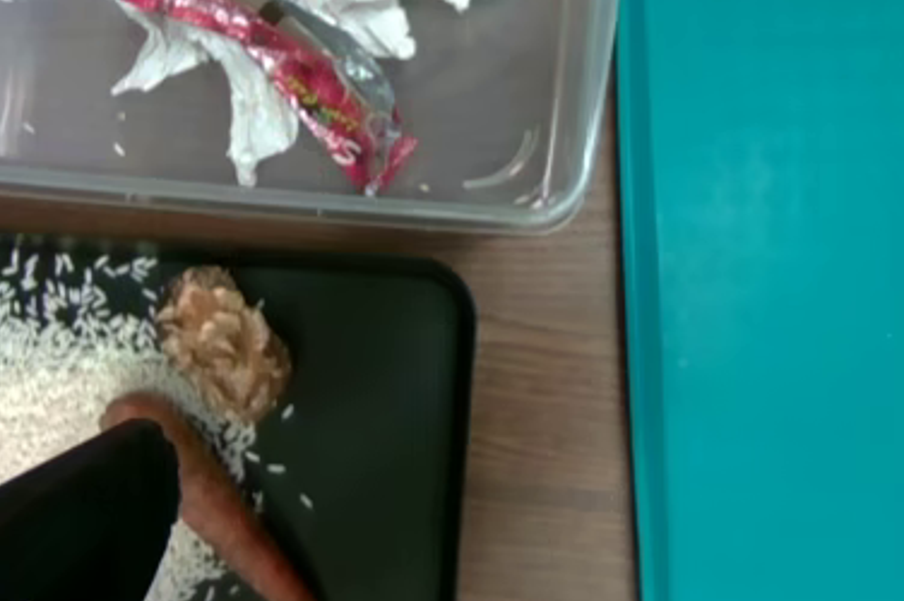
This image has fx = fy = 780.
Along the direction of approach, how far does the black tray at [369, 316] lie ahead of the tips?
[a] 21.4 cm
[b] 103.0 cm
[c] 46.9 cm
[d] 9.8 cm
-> [a]
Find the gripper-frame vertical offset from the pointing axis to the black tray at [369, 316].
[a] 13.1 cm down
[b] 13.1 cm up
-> [a]
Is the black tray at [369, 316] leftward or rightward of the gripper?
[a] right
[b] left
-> [b]
